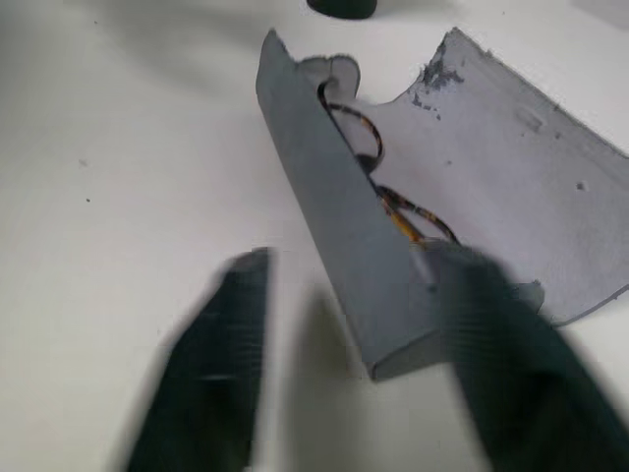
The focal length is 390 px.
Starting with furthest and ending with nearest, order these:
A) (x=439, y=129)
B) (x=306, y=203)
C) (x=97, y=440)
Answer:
(x=439, y=129) → (x=306, y=203) → (x=97, y=440)

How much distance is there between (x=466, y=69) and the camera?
0.661 feet

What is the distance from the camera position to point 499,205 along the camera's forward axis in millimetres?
168

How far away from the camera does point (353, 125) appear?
20.0cm

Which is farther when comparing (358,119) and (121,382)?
(358,119)

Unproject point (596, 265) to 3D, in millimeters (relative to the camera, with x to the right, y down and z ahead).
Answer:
(104, 12, 140)

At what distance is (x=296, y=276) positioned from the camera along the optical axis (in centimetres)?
13.5

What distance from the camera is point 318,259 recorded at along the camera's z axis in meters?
0.141

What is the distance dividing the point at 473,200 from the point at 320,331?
99 millimetres

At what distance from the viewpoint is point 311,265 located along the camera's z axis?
13.9cm

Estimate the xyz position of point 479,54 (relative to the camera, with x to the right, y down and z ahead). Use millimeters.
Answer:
(86, -92, 198)

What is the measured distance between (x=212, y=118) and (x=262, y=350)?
0.141 metres

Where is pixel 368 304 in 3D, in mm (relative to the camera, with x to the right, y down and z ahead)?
(17, 20, 111)

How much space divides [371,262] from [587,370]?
0.058 meters

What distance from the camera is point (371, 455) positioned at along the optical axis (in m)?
0.098

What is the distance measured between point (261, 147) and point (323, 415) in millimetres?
122

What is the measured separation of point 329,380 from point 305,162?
8.1 cm

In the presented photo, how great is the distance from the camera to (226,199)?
0.156 meters

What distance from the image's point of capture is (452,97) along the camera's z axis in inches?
7.99

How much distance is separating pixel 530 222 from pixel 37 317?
6.99 inches

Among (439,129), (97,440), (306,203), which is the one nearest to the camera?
(97,440)

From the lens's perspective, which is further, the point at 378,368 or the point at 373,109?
the point at 373,109

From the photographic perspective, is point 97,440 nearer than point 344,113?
Yes
